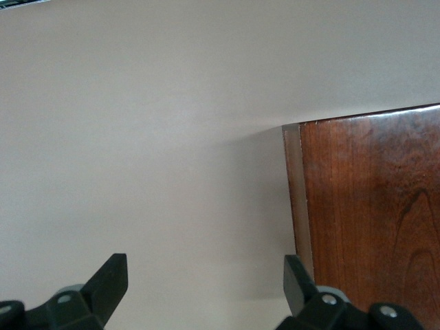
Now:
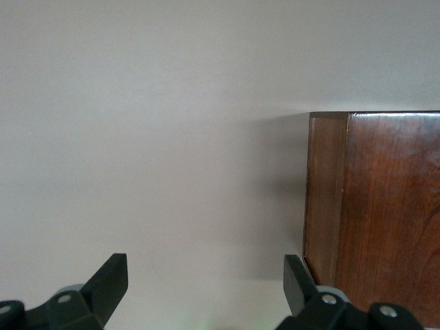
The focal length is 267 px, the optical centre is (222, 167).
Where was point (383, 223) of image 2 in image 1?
[354, 229]
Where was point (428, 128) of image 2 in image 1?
[381, 129]
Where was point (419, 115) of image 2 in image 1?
[368, 117]
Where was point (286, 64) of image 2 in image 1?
[251, 84]
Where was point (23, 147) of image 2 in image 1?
[20, 192]
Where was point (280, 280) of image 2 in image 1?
[280, 298]
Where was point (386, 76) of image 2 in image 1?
[351, 81]
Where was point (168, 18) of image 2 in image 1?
[137, 57]
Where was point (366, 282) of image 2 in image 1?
[348, 293]
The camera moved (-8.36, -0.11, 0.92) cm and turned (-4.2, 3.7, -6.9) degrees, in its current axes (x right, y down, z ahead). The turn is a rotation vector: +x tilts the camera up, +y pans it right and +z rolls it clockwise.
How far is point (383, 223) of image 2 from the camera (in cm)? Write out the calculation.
Same point in image 1: (354, 229)
Lens distortion: small
Corrected for the turn = (354, 229) rotated by (4.2, -3.7, 6.9) degrees = (325, 221)
Parallax in x = 325 − 383 = -58 px
Pixels from centre = 325 − 222 = 103 px
Depth = (focal length × move right − pixels from centre × move ahead) ÷ parallax = (267 × (-8.36) − 103 × 0.92) ÷ (-58) = (-2232.12 − 94.76) ÷ (-58) = -2326.88 ÷ (-58) = 40.1 cm
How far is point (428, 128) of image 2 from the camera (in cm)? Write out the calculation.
Same point in image 1: (381, 129)
Lens distortion: small
Corrected for the turn = (381, 129) rotated by (4.2, -3.7, 6.9) degrees = (364, 129)
Parallax in x = 364 − 428 = -64 px
Pixels from centre = 364 − 222 = 142 px
Depth = (focal length × move right − pixels from centre × move ahead) ÷ parallax = (267 × (-8.36) − 142 × 0.92) ÷ (-64) = (-2232.12 − 130.64) ÷ (-64) = -2362.76 ÷ (-64) = 36.9 cm
